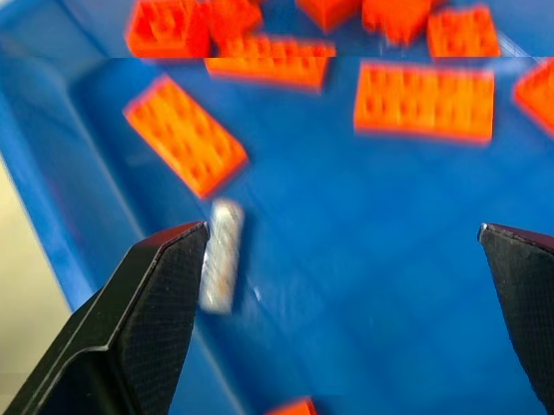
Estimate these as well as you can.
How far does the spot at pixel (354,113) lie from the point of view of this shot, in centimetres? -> Maybe 19.3cm.
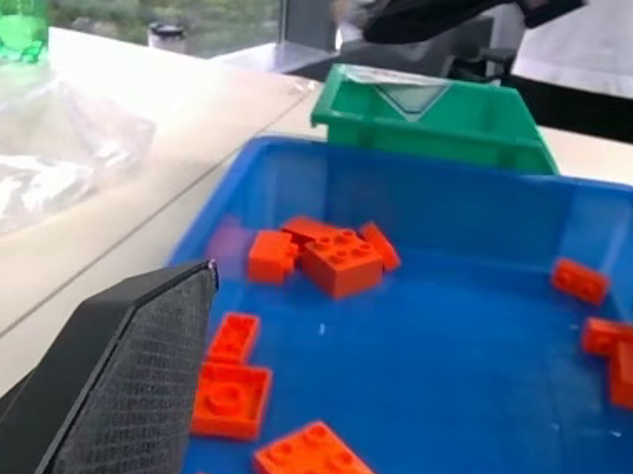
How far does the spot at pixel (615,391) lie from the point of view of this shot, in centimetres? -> Maybe 28.6cm.
